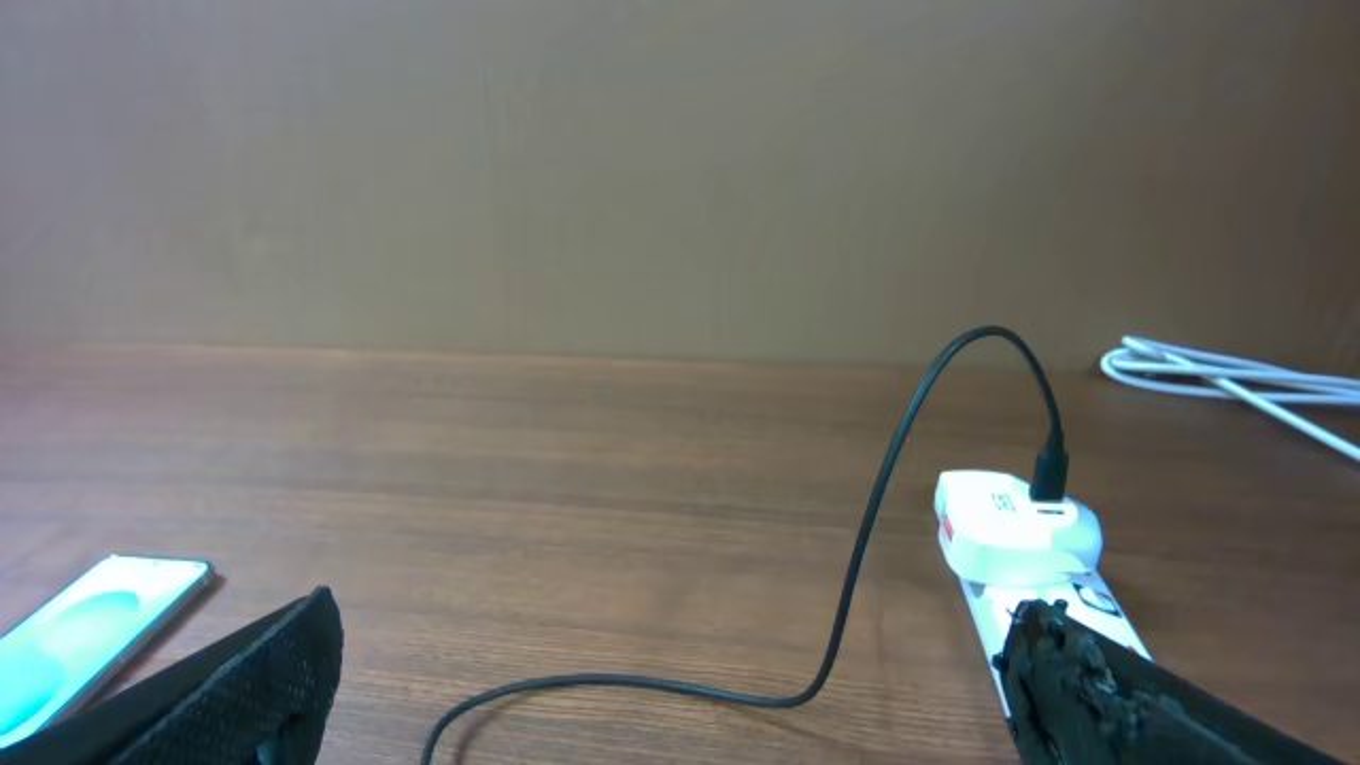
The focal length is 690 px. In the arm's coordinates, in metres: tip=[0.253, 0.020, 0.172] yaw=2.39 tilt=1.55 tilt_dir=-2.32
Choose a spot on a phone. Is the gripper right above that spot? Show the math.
Phone: pixel (69, 647)
Spot straight below the gripper: below the image
Offset right in the image ≈ -0.296 m
Offset up in the image ≈ 0.170 m
Image right, in the arm's axes = (cos(yaw), sin(yaw)) = (cos(2.39), sin(2.39)) = (-0.731, 0.683)
Image up, in the arm's axes = (-sin(yaw), cos(yaw)) = (-0.683, -0.731)
Move = offset right × image right + offset up × image up = -0.296 × (-0.731, 0.683) + 0.170 × (-0.683, -0.731) = (0.100, -0.326) m
Goal = tip + move = (0.253, 0.020) + (0.100, -0.326) = (0.353, -0.306) m
Length of the move = √(0.100² + (-0.326)²) = 0.341 m
Lined up (within 0.02 m)? 0.341 ≥ 0.02, so no
